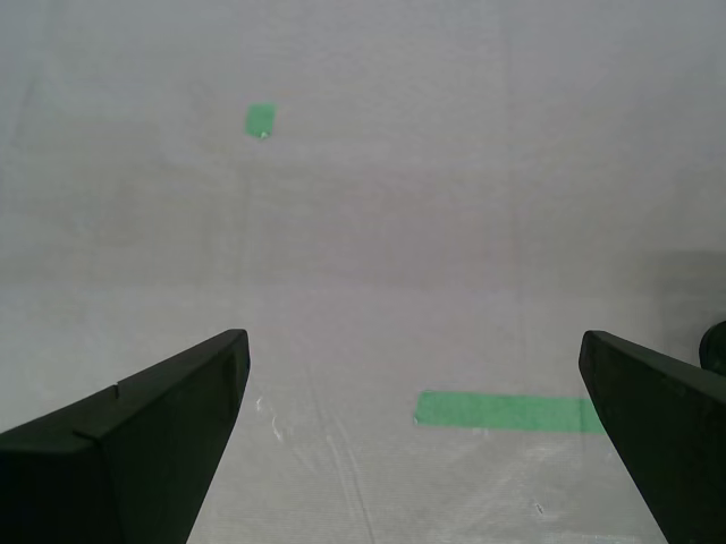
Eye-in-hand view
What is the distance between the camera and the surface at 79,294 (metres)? about 0.278m
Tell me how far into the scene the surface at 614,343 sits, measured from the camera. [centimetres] about 9.5cm
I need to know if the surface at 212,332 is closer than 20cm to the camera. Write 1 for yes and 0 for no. 0
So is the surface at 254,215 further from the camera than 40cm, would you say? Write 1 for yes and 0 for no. 0
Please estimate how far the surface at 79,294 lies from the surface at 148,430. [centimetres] about 25.9cm
